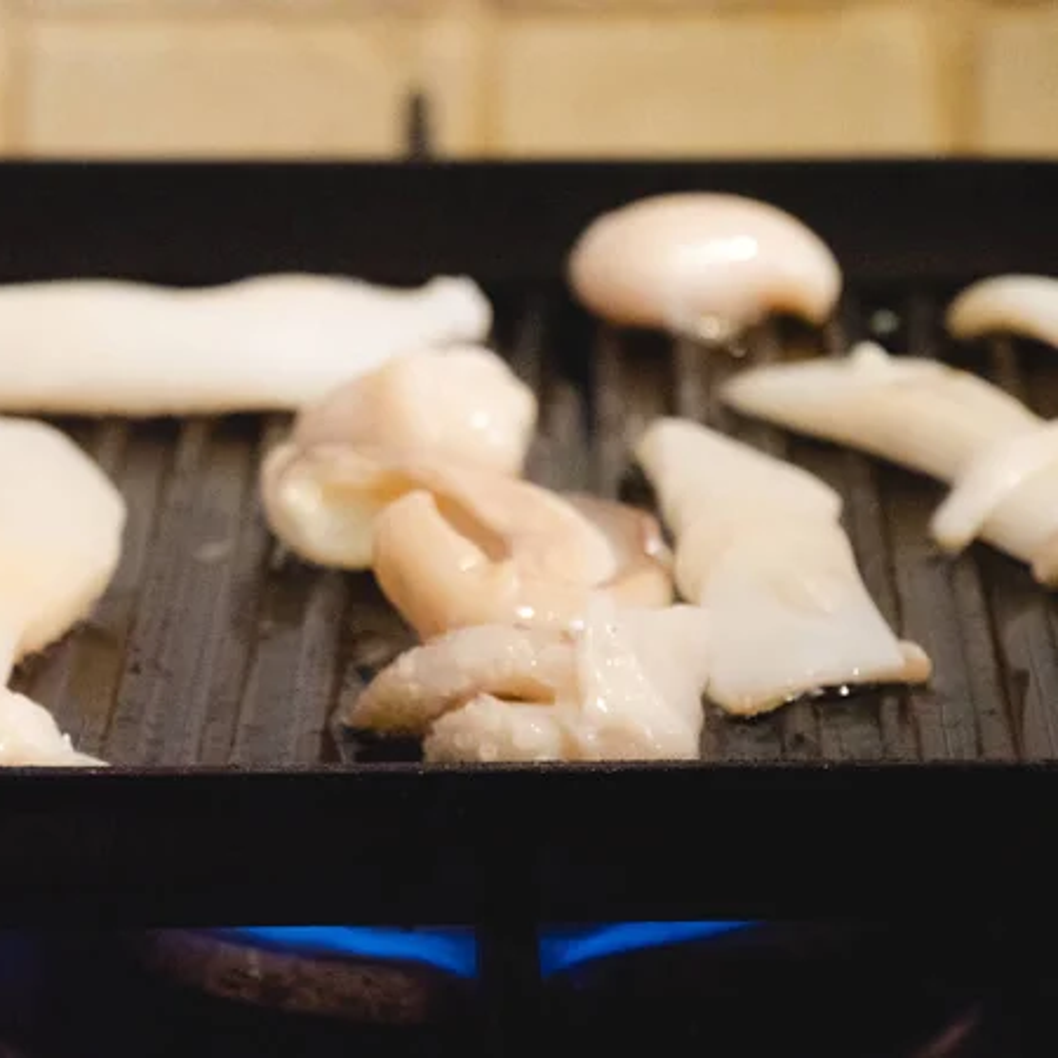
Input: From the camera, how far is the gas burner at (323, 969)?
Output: 18.5 inches.
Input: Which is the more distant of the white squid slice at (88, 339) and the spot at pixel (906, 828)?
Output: The white squid slice at (88, 339).
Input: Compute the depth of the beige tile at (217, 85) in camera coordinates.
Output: 25.6 inches.
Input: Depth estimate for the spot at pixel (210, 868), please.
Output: 16.7 inches.
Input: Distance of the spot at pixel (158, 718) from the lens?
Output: 19.3 inches.
